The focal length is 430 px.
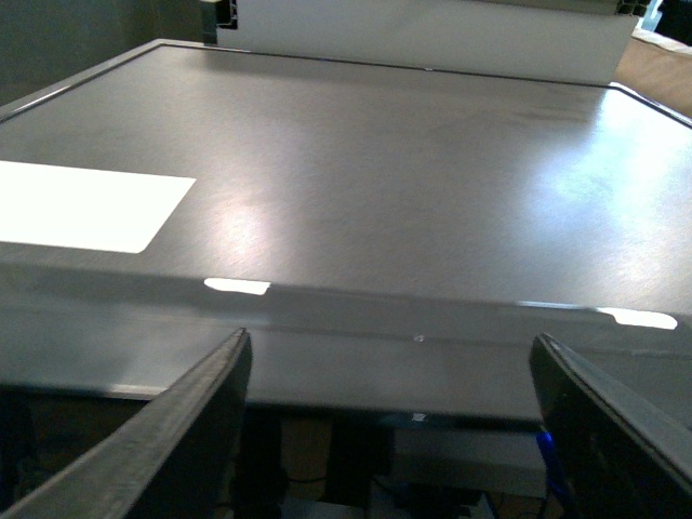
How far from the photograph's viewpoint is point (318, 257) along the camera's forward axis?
0.762ft

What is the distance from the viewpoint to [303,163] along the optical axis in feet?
1.108

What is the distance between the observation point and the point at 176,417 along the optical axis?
0.071 metres

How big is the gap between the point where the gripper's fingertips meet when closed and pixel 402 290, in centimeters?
11.6

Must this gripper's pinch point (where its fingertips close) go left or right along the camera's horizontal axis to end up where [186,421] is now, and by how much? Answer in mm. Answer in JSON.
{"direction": "left", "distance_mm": 36}

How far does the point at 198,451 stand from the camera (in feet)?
0.244

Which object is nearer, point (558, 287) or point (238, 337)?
point (238, 337)

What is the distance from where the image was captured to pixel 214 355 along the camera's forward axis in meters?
0.088

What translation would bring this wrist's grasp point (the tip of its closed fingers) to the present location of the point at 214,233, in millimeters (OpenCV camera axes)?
(-84, -37, 141)

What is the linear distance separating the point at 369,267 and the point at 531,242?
4.36 inches

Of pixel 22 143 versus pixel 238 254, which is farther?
pixel 22 143

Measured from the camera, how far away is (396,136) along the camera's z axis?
41.5cm

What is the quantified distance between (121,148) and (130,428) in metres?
0.317

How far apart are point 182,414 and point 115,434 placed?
10mm

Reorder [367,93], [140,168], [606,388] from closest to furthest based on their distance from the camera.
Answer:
[606,388], [140,168], [367,93]

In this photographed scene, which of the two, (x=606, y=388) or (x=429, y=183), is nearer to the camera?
(x=606, y=388)

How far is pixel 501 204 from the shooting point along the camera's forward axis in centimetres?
30.8

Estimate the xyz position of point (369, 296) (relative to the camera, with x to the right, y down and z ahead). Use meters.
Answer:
(0.012, 0.015, 0.207)

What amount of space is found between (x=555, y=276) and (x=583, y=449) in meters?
0.174

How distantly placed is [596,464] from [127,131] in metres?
0.394

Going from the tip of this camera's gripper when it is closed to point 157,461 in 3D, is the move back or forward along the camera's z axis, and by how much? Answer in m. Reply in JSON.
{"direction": "back", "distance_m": 0.039}

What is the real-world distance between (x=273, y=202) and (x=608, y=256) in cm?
21.1

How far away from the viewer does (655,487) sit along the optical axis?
6.6cm

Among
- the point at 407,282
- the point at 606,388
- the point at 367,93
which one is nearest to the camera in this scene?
the point at 606,388

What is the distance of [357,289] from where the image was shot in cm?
21.5

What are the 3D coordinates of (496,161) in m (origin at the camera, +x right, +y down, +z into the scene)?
(0.135, -0.093, 0.382)

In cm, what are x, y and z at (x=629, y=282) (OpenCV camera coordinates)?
(15.9, 0.9, 23.9)
